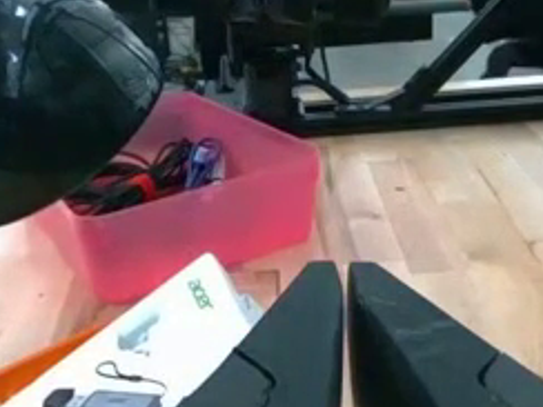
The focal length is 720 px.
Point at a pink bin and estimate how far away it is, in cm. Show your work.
Pixel: (243, 216)
Endpoints: (95, 295), (276, 129)
Apparent size = √((276 − 95)² + (295 − 129)²) = 246 px
True size ≈ 18.3 cm
Distance from the camera = focal length × true size / apparent size = 720 × 18.3 / 246 = 53.6 cm
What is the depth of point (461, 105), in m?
0.749
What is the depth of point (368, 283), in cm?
9.6
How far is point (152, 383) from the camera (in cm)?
27.7
